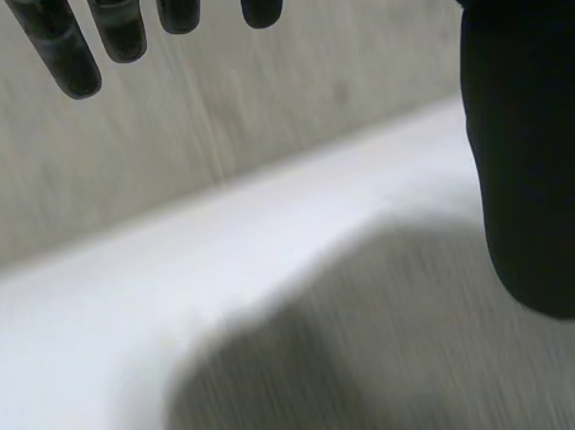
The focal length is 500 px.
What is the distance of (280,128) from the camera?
0.718 m

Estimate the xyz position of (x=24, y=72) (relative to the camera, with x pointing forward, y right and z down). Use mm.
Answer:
(577, -310, -168)

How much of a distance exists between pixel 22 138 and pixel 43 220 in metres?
0.105

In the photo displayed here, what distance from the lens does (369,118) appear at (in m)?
0.770

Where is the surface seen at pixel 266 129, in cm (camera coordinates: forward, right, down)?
(71.0, -3.0, -12.2)

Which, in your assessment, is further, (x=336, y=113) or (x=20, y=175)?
(x=336, y=113)

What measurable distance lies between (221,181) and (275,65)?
179mm

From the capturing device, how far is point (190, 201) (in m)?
0.668

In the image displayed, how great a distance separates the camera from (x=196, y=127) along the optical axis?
672mm

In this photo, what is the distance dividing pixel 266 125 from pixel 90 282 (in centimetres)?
32.8

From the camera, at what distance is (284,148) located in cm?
72.8

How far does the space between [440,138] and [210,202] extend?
298 millimetres

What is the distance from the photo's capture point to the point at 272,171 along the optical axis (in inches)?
27.37

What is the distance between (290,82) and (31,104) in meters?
0.339

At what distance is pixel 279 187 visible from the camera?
62.5cm

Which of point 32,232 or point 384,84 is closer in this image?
point 32,232

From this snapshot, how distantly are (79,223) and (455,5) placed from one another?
25.58 inches

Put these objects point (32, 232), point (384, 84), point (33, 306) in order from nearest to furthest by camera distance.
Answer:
point (33, 306) < point (32, 232) < point (384, 84)

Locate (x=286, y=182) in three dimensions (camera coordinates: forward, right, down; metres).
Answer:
(0.637, -0.001, -0.041)

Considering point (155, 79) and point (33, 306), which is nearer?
point (33, 306)

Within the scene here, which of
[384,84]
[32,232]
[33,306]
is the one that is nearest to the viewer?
[33,306]

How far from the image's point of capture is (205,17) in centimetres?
64.0

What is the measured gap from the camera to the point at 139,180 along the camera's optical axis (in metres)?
0.659
